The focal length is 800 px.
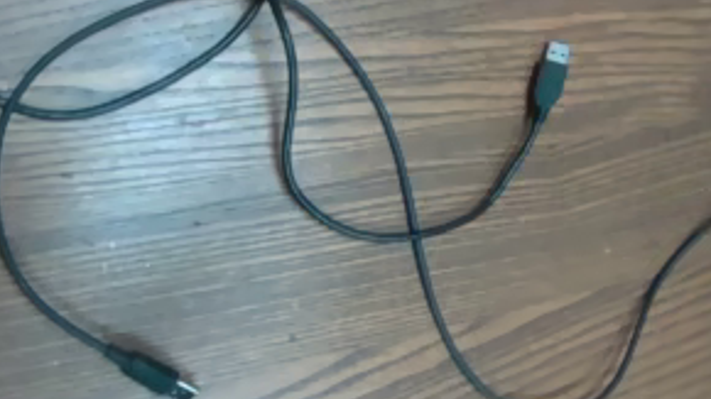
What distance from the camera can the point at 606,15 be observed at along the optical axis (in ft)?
1.576

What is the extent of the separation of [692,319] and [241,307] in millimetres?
290

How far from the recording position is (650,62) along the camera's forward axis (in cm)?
49.2

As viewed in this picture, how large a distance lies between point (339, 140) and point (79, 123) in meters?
0.131

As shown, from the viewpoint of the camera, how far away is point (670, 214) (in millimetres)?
499

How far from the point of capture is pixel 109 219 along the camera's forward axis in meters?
0.381

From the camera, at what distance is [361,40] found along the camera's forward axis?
1.396ft

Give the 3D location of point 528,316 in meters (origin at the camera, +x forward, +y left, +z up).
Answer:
(0.465, -0.100, -0.068)

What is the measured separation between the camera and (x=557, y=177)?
0.470 meters

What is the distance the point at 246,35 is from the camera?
1.324 feet

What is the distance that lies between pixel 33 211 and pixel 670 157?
37.1 cm

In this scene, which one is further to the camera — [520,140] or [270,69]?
[520,140]

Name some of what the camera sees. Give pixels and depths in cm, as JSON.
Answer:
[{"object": "silvery-tipped plug", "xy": [175, 383], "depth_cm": 38.6}]

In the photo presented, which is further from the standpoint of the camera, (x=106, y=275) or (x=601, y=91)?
(x=601, y=91)

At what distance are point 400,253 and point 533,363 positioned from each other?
0.107 metres

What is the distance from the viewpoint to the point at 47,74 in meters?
0.371

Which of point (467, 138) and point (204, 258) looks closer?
point (204, 258)

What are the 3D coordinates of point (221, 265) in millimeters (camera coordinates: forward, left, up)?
(401, 68, -33)
